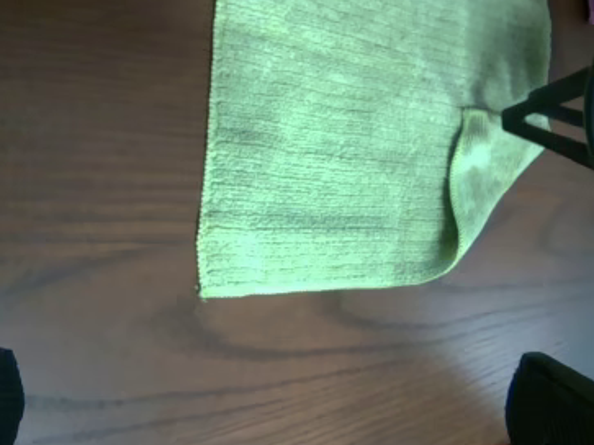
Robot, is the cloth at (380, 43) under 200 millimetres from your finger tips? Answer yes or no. no
